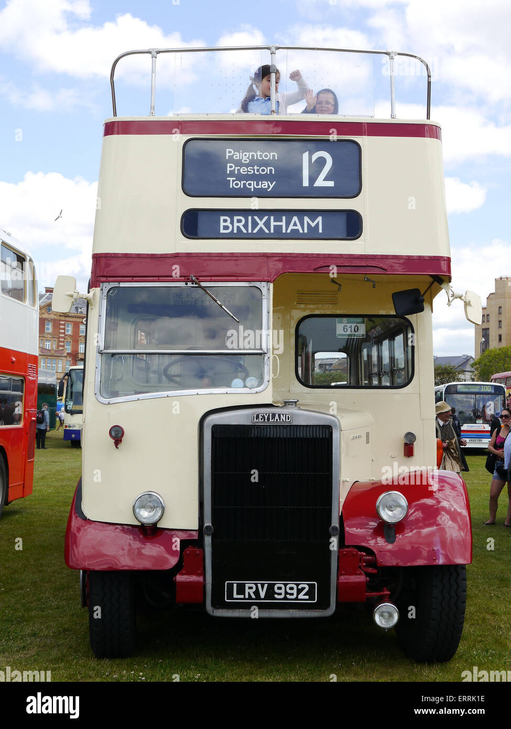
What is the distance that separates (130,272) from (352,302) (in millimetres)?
2131

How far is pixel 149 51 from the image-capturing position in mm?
5914

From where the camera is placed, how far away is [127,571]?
190 inches

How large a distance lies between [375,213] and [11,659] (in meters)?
4.35

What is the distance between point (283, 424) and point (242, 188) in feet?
6.09

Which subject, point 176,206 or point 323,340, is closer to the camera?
point 176,206

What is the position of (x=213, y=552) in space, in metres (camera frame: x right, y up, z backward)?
(-0.29, -1.29, -4.79)

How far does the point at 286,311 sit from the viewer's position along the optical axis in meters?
6.37

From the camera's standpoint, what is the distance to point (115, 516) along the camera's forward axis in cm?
489

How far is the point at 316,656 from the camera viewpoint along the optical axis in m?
5.17

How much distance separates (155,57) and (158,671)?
4.83 metres

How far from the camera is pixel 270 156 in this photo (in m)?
5.41

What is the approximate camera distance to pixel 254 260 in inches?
205

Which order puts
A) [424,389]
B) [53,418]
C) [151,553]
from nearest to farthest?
[151,553] → [424,389] → [53,418]

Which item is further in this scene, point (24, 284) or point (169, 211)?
point (24, 284)

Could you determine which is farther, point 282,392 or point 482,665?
point 282,392

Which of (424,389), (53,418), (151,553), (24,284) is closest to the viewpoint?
(151,553)

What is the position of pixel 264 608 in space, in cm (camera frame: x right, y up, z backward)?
(6, -165, -474)

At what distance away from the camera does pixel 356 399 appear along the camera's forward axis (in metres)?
6.18

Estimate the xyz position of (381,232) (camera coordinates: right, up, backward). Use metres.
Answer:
(0.97, 1.02, -5.40)

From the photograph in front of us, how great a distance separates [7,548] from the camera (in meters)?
9.55

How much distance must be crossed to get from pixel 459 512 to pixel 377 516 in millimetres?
593
